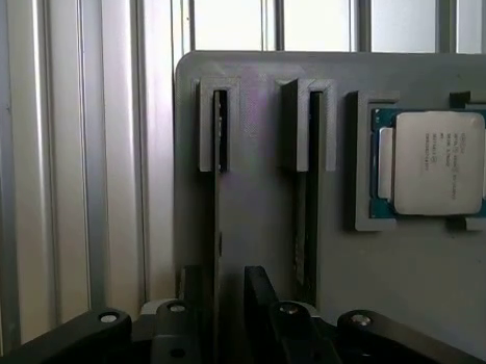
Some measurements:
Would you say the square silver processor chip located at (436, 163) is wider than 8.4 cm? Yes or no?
no
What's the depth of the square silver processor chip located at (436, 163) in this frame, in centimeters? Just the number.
16.4
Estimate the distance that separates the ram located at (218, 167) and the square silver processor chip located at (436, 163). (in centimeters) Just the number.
9.0
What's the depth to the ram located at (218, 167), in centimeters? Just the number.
15.1
